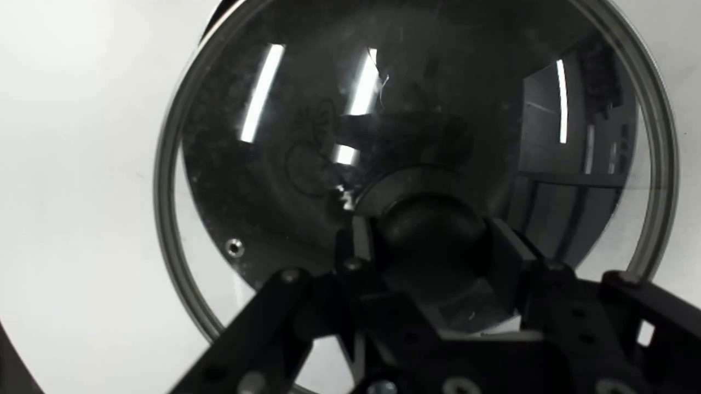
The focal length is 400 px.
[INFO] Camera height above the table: 12.8 in.
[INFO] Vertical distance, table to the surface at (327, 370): 0.0 in.
